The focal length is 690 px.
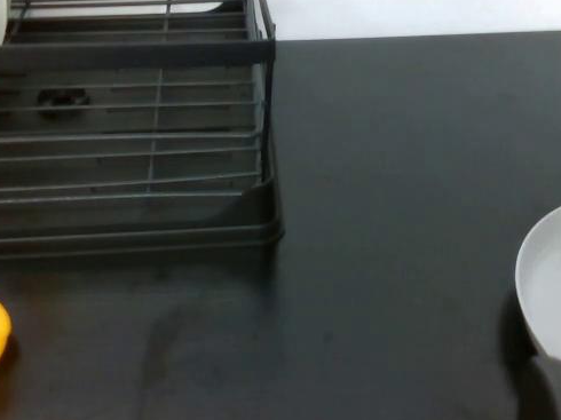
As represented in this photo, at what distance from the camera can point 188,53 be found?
14.60 inches

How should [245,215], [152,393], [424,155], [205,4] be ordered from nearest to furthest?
[152,393] < [245,215] < [424,155] < [205,4]

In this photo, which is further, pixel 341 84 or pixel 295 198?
pixel 341 84

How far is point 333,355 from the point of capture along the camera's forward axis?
380mm

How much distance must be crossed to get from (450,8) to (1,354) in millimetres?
549

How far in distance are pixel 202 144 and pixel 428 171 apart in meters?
0.17

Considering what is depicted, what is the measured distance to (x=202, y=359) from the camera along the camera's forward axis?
37.5cm

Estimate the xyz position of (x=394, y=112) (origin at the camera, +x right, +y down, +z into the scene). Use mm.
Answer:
(94, -80, 572)

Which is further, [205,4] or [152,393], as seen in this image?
[205,4]

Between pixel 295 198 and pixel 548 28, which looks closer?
pixel 295 198

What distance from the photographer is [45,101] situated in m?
0.55

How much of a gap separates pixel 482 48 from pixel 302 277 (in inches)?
13.99

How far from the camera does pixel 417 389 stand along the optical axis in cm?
36.6

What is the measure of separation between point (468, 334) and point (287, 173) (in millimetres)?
180

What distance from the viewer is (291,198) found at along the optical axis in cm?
48.4

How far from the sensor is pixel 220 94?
22.68 inches

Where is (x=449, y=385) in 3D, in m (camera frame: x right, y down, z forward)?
(0.090, 0.094, 0.369)

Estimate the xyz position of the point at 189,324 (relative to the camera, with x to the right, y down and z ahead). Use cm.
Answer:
(-5.1, 6.5, 39.3)

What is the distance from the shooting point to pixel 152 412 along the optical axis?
1.146 feet

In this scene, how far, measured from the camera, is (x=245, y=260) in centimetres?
43.4

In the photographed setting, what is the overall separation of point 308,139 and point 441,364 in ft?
0.74

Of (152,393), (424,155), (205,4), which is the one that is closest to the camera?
(152,393)

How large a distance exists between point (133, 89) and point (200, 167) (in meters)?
0.12
